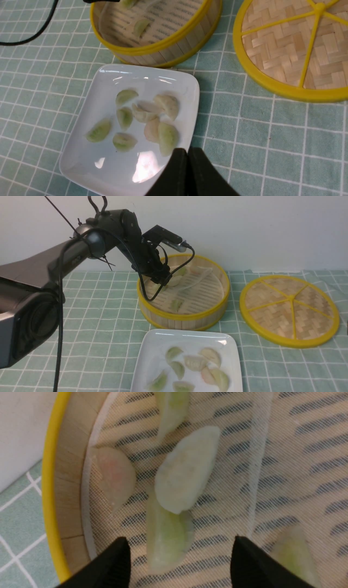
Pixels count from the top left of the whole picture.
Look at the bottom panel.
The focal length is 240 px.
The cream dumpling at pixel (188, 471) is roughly 1.2 inches across.
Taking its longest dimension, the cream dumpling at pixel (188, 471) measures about 2.5 inches.
